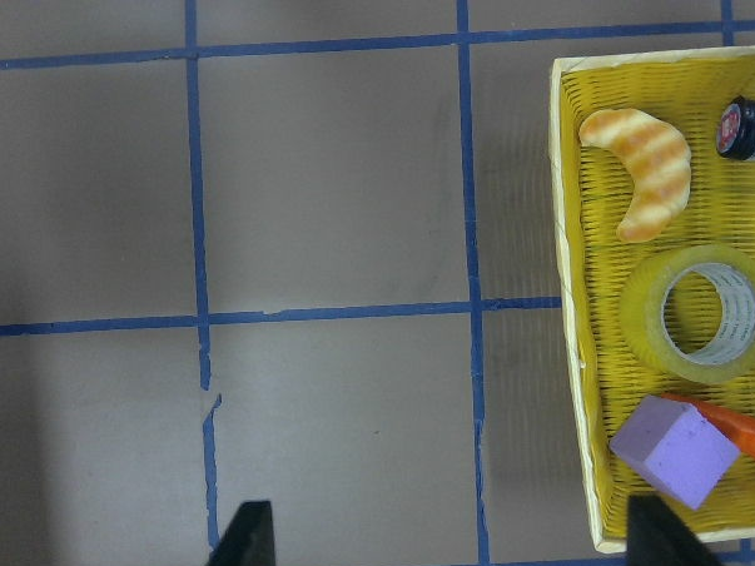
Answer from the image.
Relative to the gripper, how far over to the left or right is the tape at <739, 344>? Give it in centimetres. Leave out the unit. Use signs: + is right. 25.9
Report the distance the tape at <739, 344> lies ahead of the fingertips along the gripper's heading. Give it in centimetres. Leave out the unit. 31.5
